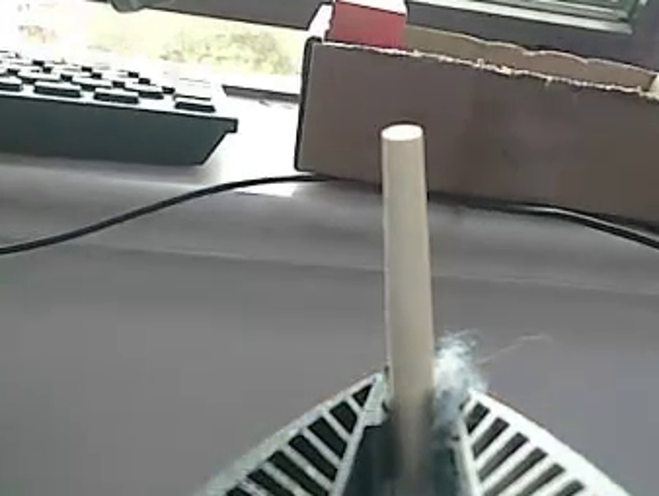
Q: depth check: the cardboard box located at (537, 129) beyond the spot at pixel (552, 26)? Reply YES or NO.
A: NO.
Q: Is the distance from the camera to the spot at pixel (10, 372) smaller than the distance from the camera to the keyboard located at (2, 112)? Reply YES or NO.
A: NO.
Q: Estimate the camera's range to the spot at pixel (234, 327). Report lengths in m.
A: I'd say 0.378 metres.
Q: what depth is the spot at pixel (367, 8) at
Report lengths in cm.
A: 34.9 centimetres, roughly.
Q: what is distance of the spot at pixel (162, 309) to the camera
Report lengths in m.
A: Somewhere near 0.372 metres.
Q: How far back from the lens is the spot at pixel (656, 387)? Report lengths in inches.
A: Approximately 16.0 inches.
